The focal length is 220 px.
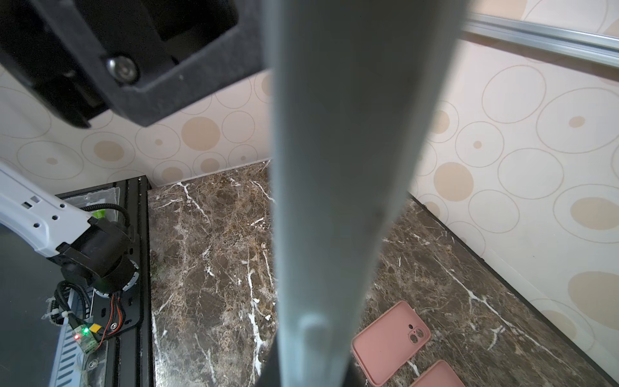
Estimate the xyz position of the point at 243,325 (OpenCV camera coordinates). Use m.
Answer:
(-0.122, 0.233, 0.402)

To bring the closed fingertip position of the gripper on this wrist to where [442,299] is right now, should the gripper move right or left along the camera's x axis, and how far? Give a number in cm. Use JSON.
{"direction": "right", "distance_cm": 29.1}

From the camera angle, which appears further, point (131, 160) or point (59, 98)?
point (131, 160)

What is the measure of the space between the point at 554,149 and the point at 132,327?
2.751 ft

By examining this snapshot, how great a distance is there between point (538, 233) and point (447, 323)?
0.900ft

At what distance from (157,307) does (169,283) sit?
4.3 centimetres

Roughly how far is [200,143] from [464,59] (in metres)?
0.732

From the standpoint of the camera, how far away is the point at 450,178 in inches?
23.91

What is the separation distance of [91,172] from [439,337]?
2.942 ft

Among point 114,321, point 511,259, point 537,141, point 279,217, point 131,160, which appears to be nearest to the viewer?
point 279,217

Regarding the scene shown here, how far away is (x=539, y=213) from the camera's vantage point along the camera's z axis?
458 mm

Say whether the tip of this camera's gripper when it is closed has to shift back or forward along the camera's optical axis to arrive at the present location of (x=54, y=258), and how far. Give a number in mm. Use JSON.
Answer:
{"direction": "forward", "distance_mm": 209}

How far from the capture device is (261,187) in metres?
0.656

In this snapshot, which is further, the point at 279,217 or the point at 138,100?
the point at 138,100

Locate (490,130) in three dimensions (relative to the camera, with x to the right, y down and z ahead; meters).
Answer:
(0.416, -0.130, 0.496)

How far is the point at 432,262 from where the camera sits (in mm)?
530

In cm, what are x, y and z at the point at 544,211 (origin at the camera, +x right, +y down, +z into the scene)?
(49.0, 4.0, 45.1)

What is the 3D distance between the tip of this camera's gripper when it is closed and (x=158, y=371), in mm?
414

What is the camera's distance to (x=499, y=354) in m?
0.407

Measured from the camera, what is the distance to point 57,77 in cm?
7.2

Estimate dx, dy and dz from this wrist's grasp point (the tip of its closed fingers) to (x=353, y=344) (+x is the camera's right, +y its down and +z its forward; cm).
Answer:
(7.6, 19.6, 27.6)

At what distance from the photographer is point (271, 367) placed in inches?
2.42

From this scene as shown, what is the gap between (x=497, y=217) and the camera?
528mm

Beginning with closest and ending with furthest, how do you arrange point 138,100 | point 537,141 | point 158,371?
point 138,100
point 158,371
point 537,141

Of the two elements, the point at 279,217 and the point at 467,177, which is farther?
the point at 467,177

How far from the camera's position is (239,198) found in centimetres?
61.5

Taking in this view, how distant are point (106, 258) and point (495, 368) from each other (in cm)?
68.9
